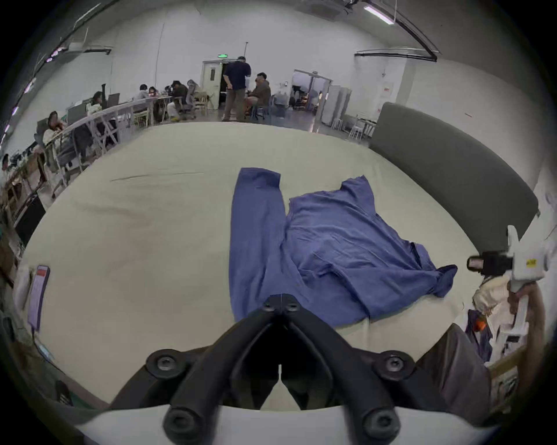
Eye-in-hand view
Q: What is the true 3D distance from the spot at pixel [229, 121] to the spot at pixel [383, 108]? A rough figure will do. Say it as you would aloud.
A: Three hundred forty centimetres.
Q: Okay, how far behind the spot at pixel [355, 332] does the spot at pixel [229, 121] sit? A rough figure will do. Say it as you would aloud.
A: Three hundred fifteen centimetres.
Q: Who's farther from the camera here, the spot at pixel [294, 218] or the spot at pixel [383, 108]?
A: The spot at pixel [383, 108].
